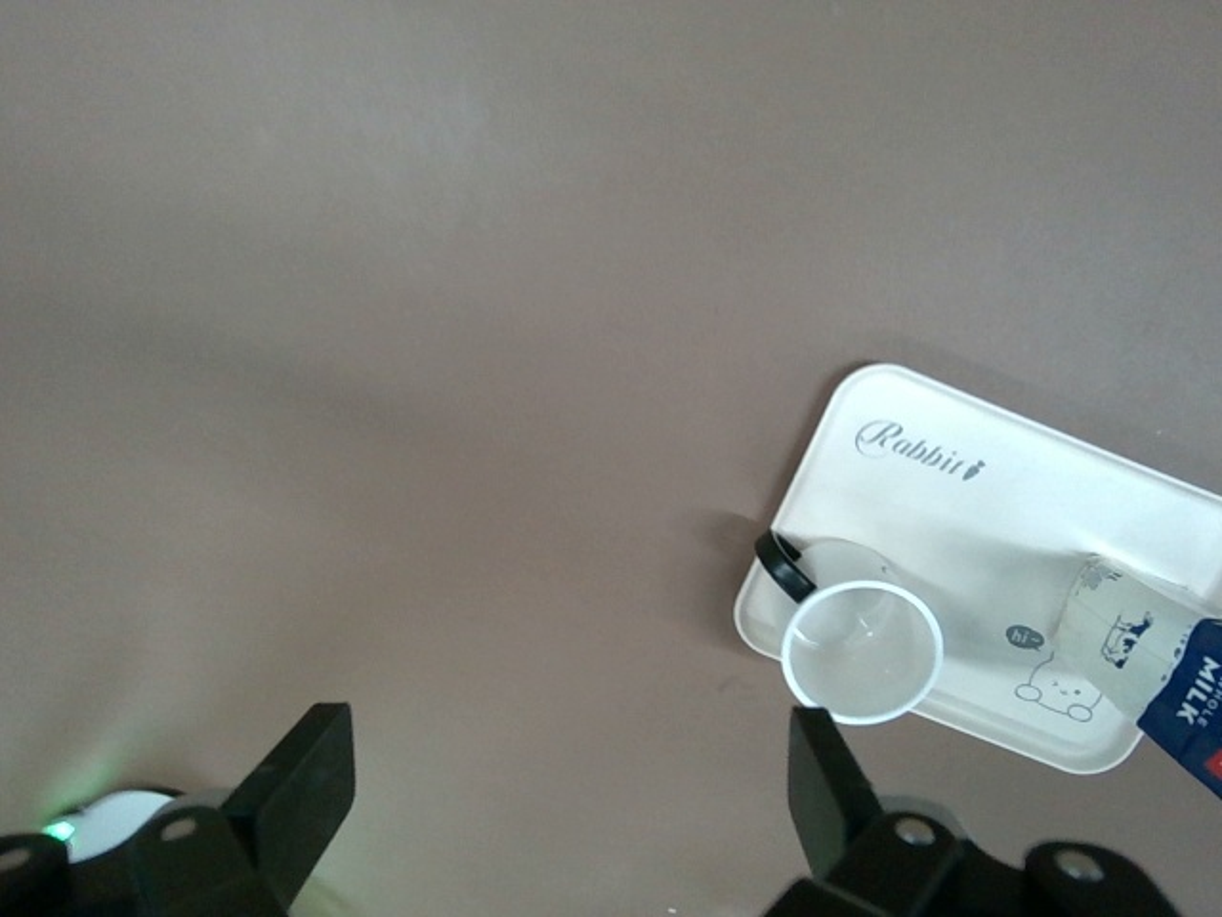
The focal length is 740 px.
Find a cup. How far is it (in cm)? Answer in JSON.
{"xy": [863, 639], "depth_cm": 53.3}
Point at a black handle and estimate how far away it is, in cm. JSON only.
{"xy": [778, 554], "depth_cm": 45.7}
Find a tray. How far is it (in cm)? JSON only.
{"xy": [986, 505], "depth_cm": 50.4}
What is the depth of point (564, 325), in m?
0.498
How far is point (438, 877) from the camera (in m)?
0.614
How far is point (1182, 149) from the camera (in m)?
0.445
